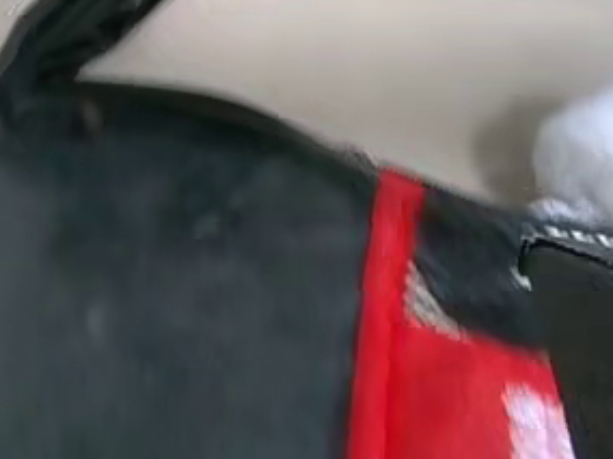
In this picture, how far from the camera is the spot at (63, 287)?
23.4 cm

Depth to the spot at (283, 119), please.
28.3 cm

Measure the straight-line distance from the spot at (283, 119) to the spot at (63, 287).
9.4 cm

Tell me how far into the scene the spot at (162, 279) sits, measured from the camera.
24.2 cm

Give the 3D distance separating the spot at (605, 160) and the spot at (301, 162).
9.0 cm

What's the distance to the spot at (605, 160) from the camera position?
26.7 cm

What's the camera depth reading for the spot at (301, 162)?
27.2 cm

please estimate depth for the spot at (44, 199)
25.3 cm

